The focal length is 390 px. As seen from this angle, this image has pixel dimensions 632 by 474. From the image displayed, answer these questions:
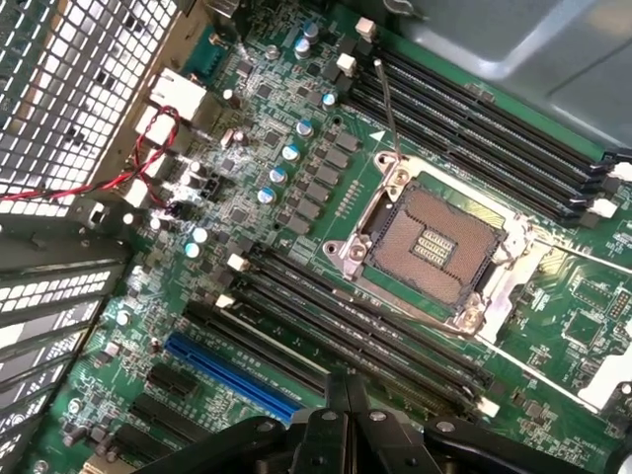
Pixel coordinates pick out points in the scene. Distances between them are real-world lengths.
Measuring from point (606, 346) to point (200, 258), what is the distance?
0.746ft

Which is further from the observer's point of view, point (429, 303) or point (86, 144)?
point (429, 303)

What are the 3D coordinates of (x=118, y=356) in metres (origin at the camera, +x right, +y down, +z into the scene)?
(-0.113, 0.066, 0.222)

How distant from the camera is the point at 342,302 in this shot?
212 millimetres

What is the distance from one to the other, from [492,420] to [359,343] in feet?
0.28

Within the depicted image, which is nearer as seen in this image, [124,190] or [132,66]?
[132,66]

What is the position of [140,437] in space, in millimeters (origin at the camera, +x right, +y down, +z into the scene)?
(-98, 111, 217)

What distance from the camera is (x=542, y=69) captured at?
18.0 centimetres

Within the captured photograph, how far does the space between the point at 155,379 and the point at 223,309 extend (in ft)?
0.17

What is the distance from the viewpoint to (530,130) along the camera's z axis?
20.5 centimetres

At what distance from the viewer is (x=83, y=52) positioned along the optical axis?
14.3 centimetres

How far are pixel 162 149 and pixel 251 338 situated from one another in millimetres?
109

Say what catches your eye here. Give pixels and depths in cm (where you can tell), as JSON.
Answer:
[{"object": "CPU socket", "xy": [426, 239], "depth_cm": 21.2}, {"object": "socket lever", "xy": [388, 109]}]

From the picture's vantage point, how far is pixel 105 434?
0.22 m

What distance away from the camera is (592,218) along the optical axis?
0.618ft

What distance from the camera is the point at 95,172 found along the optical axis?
0.18 m

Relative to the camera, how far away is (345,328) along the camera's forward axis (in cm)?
21.5

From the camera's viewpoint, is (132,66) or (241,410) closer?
(132,66)
